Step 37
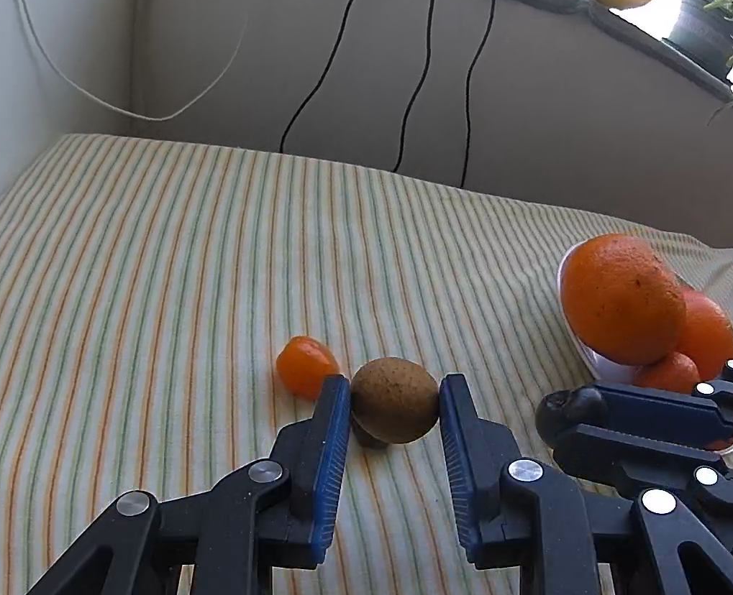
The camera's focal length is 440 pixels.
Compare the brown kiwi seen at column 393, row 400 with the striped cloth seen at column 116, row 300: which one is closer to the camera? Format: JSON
{"value": "brown kiwi"}
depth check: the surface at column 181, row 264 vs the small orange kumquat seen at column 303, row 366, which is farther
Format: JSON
{"value": "surface at column 181, row 264"}
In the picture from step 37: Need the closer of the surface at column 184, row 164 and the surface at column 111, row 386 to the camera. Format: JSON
{"value": "surface at column 111, row 386"}
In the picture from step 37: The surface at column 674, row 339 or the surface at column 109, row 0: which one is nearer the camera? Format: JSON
{"value": "surface at column 674, row 339"}
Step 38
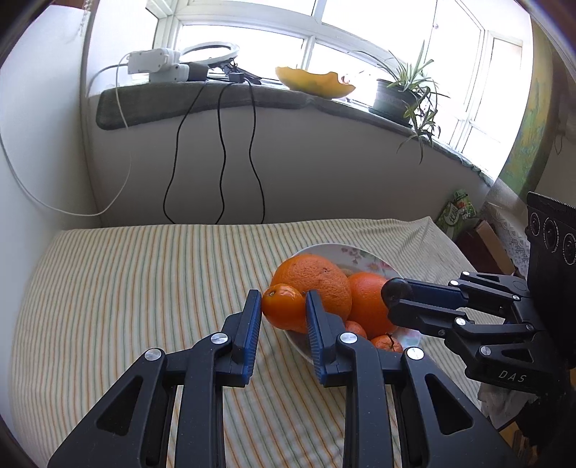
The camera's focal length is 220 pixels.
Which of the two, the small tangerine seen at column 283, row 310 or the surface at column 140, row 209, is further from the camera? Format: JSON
{"value": "surface at column 140, row 209"}
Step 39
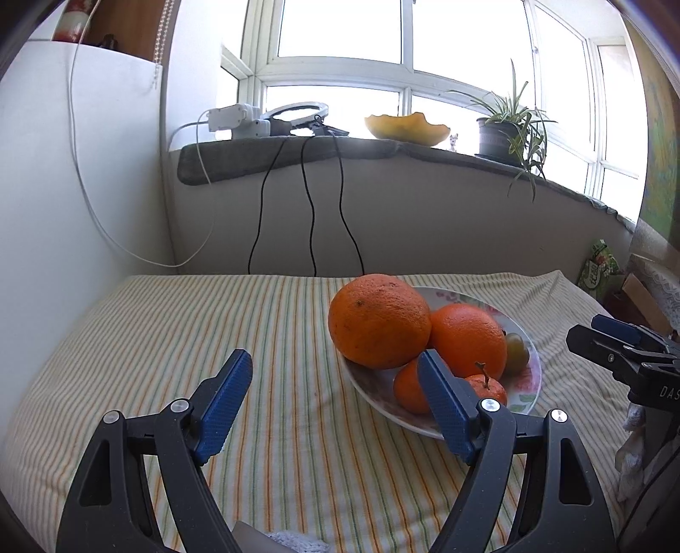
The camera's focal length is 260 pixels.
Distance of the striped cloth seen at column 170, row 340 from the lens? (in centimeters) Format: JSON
{"value_cm": 22.4}
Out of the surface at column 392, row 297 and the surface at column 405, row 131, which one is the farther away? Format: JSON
{"value": "surface at column 405, row 131"}
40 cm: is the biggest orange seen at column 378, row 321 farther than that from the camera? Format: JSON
{"value": false}
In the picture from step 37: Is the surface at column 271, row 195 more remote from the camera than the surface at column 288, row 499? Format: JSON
{"value": true}
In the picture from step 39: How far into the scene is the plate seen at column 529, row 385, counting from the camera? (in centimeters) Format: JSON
{"value_cm": 15.3}
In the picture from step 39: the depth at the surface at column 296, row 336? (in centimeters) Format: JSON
{"value_cm": 24.9}
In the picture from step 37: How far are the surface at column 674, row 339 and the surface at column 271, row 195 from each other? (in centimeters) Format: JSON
{"value_cm": 25.4}
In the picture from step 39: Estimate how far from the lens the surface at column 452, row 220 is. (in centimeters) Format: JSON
{"value_cm": 49.8}
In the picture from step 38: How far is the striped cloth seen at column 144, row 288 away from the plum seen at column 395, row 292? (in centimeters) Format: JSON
{"value_cm": 24.6}
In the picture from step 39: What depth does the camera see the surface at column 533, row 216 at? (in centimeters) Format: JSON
{"value_cm": 49.8}
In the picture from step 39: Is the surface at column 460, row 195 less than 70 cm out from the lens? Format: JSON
{"value": true}
